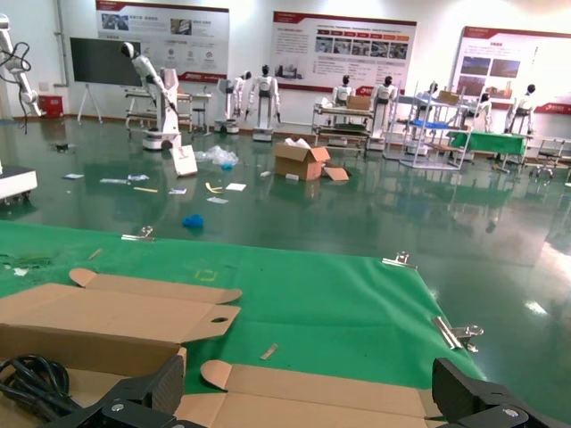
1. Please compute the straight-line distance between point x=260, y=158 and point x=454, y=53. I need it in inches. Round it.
153 in
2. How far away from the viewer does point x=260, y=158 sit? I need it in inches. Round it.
209 in
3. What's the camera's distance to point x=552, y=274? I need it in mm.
2546 mm
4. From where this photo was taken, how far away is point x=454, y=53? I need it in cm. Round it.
599 cm
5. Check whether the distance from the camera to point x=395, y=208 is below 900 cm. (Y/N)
Y
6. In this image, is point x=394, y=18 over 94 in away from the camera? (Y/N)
Y
